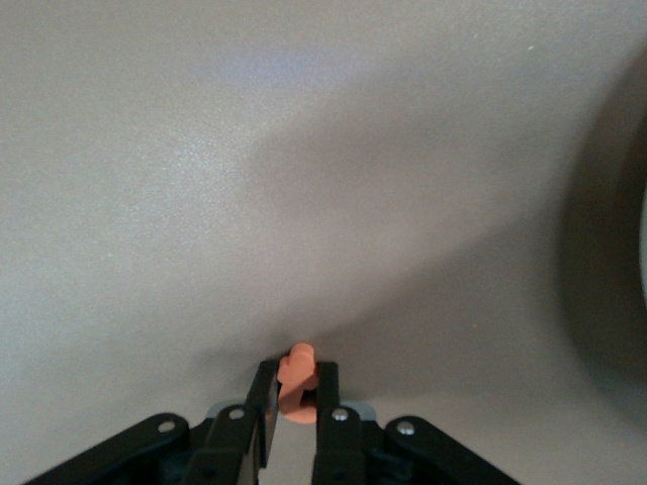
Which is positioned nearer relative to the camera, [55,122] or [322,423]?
[322,423]

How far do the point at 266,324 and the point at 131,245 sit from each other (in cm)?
6.0

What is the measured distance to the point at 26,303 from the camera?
0.158 m

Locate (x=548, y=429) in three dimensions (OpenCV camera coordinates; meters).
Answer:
(0.090, 0.075, 0.157)

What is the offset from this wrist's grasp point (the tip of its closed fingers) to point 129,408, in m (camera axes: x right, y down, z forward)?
(-0.073, 0.011, 0.002)

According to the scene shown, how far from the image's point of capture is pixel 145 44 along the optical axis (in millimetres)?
134

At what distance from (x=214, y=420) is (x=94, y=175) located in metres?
0.099

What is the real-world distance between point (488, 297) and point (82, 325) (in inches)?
6.36

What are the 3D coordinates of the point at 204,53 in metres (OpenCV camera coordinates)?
(-0.042, -0.066, 0.134)

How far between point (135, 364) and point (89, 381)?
0.076ft

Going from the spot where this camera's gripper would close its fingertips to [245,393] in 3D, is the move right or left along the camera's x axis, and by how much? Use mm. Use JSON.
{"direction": "left", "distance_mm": 23}

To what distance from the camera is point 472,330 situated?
0.150 meters

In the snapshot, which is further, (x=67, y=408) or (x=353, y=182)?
(x=67, y=408)

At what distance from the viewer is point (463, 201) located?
0.457 ft

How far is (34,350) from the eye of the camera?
0.162 metres

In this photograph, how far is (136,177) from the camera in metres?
0.144

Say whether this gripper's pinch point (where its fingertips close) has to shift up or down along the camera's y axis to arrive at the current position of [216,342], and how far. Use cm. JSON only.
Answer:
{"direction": "up", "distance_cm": 2.0}

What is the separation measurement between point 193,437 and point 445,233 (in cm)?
10.6

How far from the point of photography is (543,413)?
0.155m

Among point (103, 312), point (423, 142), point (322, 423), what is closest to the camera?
point (322, 423)

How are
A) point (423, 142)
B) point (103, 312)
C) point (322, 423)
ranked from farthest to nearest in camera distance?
point (103, 312)
point (423, 142)
point (322, 423)

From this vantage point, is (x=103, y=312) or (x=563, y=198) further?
(x=103, y=312)

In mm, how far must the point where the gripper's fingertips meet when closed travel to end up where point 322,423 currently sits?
51

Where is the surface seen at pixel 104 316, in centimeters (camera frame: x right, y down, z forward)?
(-9.0, 2.9, 15.7)

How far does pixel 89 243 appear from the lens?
0.151 metres

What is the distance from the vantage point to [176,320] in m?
0.156

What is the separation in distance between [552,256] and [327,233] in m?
0.082
